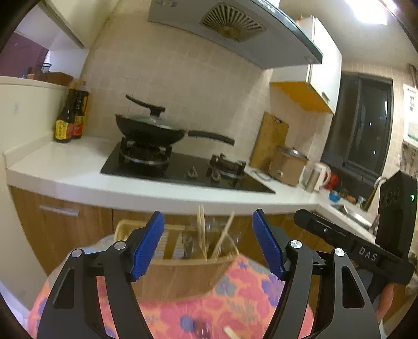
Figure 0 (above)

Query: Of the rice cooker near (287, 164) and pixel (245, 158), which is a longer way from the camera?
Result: Pixel (245, 158)
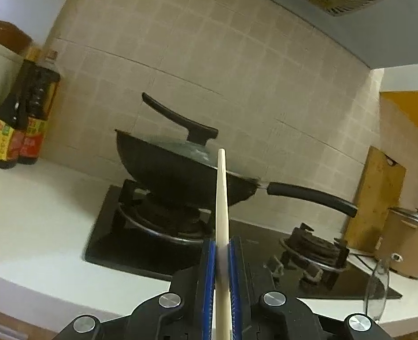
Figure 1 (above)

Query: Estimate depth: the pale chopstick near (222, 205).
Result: 14.9 centimeters
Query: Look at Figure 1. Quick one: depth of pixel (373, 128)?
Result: 103.7 centimeters
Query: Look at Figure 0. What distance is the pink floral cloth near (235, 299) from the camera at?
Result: 27.3 centimeters
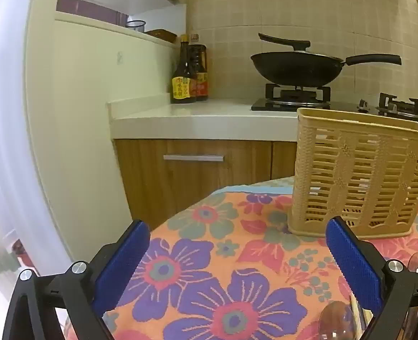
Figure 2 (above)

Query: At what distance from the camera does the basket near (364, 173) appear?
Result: 19.3 centimeters
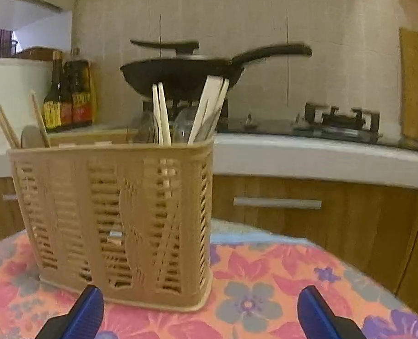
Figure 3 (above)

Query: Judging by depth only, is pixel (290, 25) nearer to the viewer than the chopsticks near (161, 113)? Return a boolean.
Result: False
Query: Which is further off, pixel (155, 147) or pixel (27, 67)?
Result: Pixel (27, 67)
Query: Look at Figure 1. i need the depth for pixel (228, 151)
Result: 88.4 centimeters
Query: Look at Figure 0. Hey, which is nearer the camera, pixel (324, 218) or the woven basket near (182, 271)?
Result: The woven basket near (182, 271)
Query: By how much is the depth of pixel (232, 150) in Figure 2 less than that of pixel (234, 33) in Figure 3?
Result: 45.8 centimeters
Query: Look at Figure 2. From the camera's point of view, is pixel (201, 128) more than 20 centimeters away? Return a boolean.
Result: True
